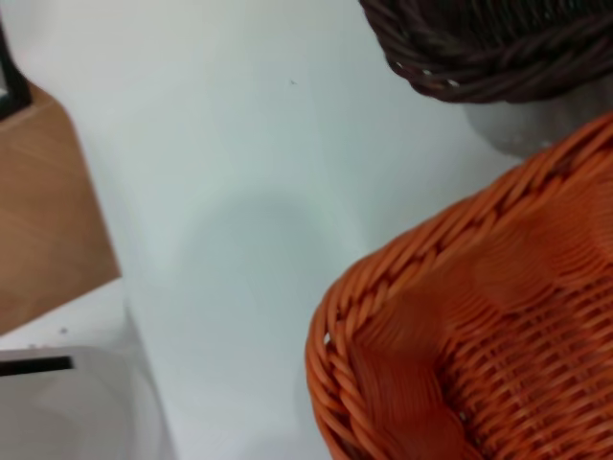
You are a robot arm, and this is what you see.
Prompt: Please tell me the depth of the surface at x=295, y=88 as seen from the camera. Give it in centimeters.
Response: 29.7

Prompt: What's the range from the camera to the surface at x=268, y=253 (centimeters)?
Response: 28.5

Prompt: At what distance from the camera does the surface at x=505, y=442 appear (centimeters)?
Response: 23.8

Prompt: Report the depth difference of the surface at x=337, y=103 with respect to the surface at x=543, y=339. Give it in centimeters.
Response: 4.9

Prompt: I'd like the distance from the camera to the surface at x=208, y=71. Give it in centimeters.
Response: 31.0

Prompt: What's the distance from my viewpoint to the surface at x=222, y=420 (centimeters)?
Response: 27.8

